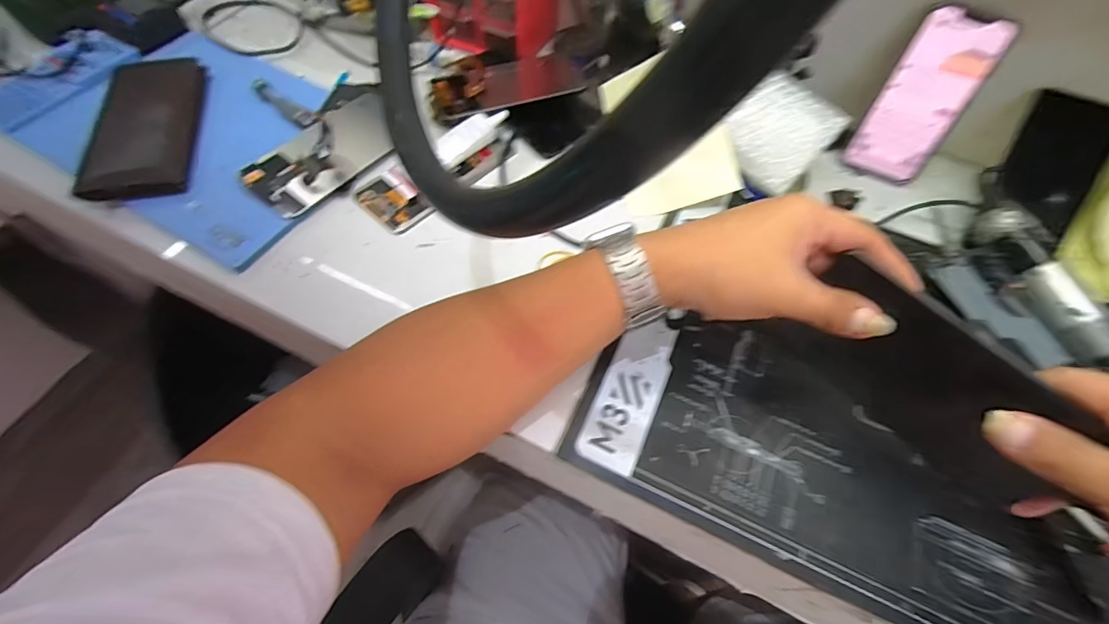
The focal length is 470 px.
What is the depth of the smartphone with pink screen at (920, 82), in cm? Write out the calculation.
Endpoints: (977, 14), (871, 175)
True size ≈ 18.6 cm
Size in pixels = √((977 − 871)² + (175 − 14)²) = 193 px
Distance = focal length × true size / size in pixels = 470 × 18.6 / 193 = 45.3 cm
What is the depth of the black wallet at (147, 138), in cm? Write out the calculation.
Endpoints: (139, 61), (139, 199)
True size ≈ 13.5 cm
Size in pixels = 199 − 61 = 138 px
Distance = focal length × true size / size in pixels = 470 × 13.5 / 138 = 46.0 cm
